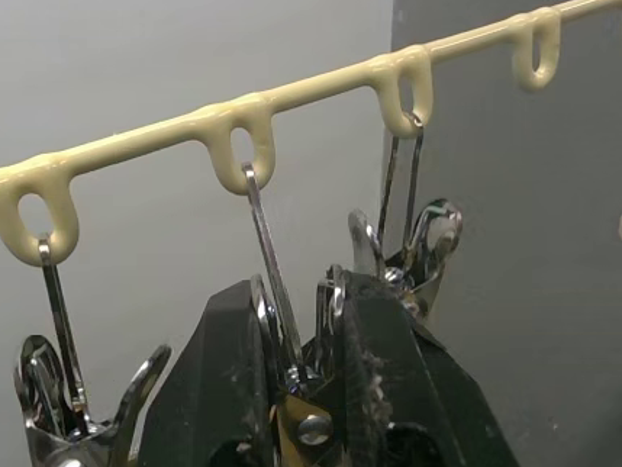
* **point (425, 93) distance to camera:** 16.8 centimeters.
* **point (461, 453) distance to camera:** 6.2 centimeters.
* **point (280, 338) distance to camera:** 9.8 centimeters.
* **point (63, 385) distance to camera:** 11.9 centimeters.
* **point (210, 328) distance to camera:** 8.2 centimeters.
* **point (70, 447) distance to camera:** 10.7 centimeters.
